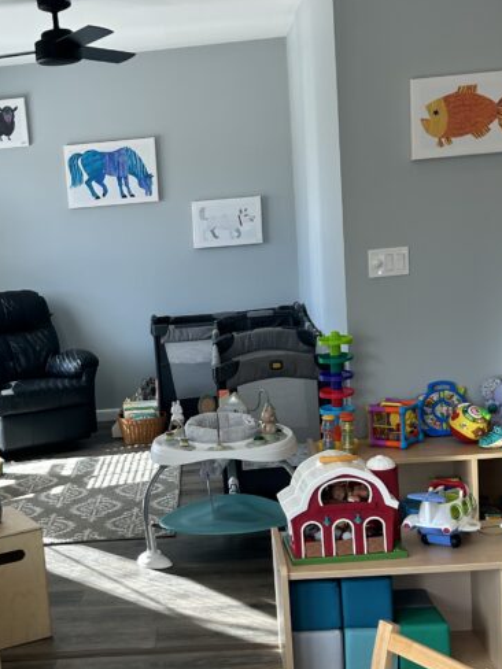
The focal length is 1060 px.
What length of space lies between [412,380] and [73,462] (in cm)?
294

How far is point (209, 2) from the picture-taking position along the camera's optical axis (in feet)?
19.5

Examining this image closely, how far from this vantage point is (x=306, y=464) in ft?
11.2

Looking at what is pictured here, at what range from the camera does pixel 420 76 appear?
424cm

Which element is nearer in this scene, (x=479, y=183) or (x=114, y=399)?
(x=479, y=183)

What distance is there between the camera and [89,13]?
5838 mm

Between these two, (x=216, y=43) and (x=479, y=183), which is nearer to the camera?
(x=479, y=183)

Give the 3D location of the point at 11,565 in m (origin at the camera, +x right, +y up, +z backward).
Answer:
(-0.88, -0.85, -3.79)

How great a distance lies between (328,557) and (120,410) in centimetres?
469

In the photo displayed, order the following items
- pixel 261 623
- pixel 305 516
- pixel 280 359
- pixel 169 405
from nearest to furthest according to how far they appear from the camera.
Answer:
pixel 305 516 → pixel 261 623 → pixel 280 359 → pixel 169 405

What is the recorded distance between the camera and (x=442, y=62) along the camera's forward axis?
4.25 metres

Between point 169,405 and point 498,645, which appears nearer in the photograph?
point 498,645

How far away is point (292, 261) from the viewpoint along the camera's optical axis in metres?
7.80

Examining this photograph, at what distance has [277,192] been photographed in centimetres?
774

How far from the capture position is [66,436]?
6.93 m

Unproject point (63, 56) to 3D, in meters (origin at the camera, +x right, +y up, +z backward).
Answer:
(-0.98, 1.44, -5.58)

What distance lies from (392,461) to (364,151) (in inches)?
53.8

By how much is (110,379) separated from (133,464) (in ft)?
4.90

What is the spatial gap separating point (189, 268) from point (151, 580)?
3.68 metres

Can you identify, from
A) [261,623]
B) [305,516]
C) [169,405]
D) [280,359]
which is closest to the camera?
[305,516]

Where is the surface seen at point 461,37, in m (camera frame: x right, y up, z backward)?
(0.79, 1.12, -4.25)

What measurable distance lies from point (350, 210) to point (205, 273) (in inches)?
141

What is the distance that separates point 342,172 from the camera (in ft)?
14.0
